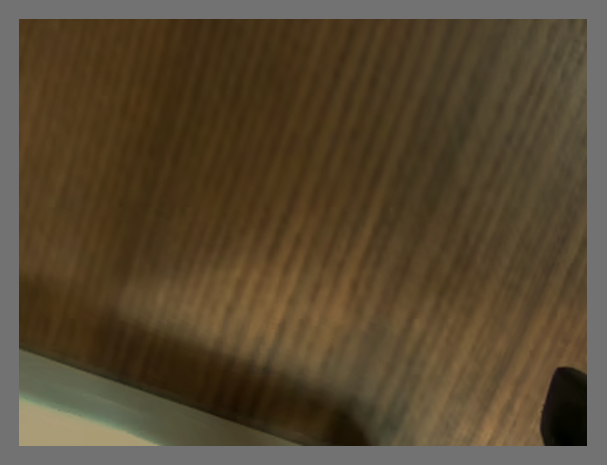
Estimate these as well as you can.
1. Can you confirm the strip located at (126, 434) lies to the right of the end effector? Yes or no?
no
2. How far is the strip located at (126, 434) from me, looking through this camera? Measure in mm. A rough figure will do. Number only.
103
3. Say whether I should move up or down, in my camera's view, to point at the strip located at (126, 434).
down
